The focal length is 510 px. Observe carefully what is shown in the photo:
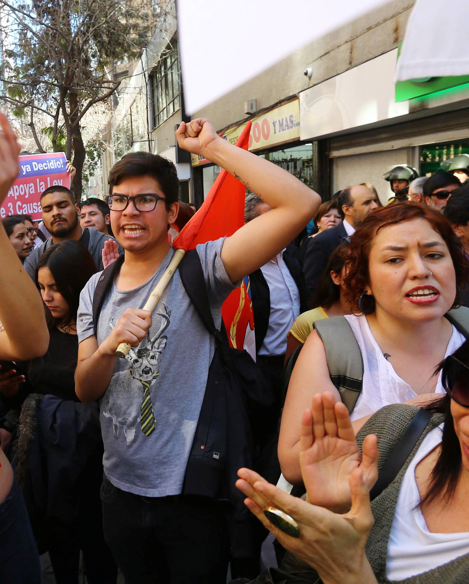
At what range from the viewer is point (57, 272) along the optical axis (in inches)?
103

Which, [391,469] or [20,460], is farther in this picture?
[20,460]

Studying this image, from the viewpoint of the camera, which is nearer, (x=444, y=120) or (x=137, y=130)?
(x=444, y=120)

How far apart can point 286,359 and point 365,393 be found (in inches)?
51.8

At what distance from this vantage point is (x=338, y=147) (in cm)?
887

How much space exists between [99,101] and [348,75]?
6303 mm

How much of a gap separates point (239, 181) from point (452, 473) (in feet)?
5.61

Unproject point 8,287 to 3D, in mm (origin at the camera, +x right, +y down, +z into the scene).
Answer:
(-621, -13, 1395)

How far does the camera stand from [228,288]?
6.32 ft

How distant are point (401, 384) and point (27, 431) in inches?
64.8

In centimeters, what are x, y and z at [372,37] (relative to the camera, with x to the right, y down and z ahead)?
(199, -367, 732)

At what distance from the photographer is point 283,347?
358cm

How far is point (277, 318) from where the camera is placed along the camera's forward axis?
3.60 meters

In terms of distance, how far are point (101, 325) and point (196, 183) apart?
17274 millimetres

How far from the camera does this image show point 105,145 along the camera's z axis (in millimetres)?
24578

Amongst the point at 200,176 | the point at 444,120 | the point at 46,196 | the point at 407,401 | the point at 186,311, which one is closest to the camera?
the point at 407,401

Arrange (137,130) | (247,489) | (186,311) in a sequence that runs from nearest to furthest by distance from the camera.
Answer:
(247,489), (186,311), (137,130)

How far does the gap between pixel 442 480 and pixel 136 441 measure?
1.06 metres

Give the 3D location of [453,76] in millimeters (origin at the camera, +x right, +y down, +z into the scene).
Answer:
(2385, -2345, 5523)

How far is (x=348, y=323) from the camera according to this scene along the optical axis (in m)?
1.87

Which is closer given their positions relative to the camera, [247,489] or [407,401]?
[247,489]

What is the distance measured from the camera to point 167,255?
204 cm

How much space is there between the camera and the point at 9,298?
4.63ft
